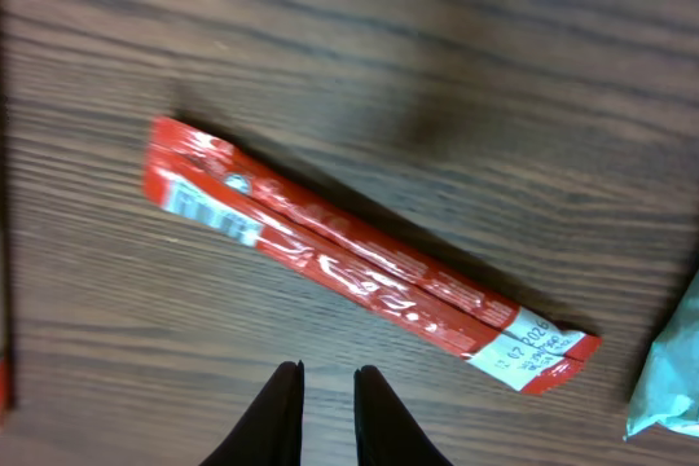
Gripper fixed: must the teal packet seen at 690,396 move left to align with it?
yes
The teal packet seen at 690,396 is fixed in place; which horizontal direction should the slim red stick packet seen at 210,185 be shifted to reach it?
right
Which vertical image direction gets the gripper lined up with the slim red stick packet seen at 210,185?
up
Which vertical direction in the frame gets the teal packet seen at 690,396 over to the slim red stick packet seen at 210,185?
up
